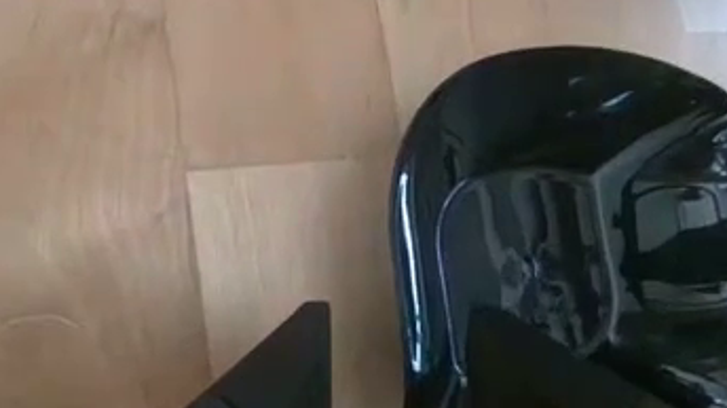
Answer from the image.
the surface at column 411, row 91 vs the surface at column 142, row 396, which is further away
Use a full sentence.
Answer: Out of the surface at column 411, row 91 and the surface at column 142, row 396, the one further from the camera is the surface at column 411, row 91.
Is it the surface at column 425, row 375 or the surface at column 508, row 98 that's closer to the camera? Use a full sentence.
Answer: Checking the surface at column 425, row 375 against the surface at column 508, row 98, the one with less depth is the surface at column 425, row 375.
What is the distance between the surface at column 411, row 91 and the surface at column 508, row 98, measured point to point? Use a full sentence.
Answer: The distance of the surface at column 411, row 91 from the surface at column 508, row 98 is about 26 millimeters.
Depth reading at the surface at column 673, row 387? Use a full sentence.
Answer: The estimated depth of the surface at column 673, row 387 from the camera is 133 millimeters.
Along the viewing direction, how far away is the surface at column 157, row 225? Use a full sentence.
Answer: From the viewpoint of this photo, the surface at column 157, row 225 is 125 millimeters away.
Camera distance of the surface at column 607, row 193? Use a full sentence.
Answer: The surface at column 607, row 193 appears at a camera distance of 137 millimeters.
